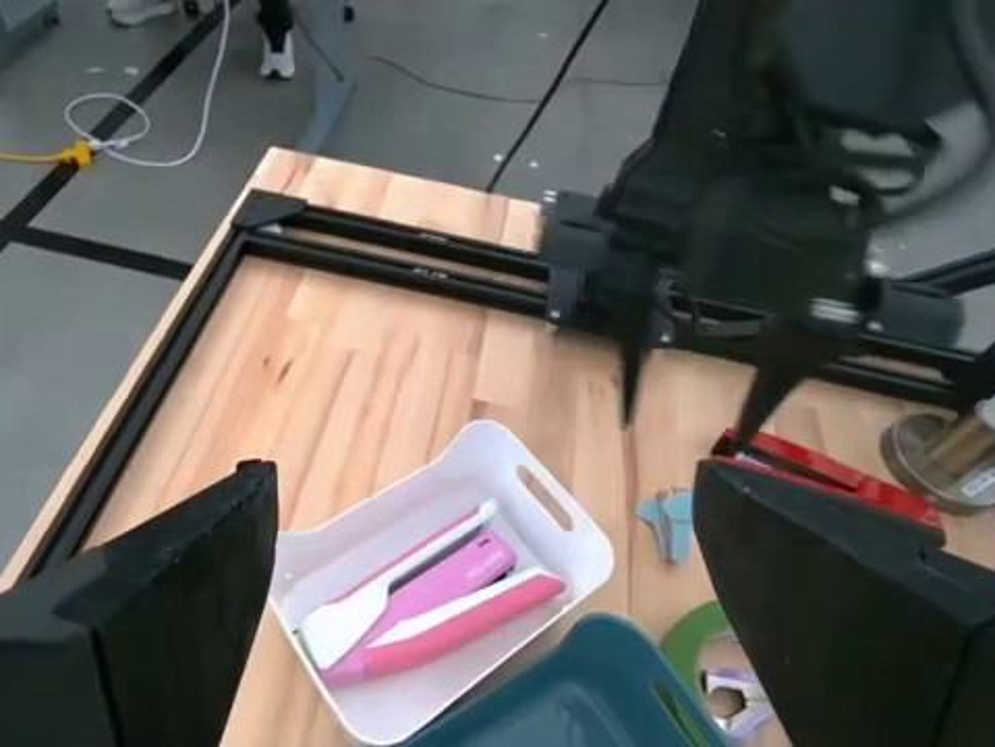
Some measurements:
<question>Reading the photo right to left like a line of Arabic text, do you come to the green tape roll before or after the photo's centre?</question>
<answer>before</answer>
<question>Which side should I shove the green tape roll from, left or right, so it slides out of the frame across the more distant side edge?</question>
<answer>right</answer>
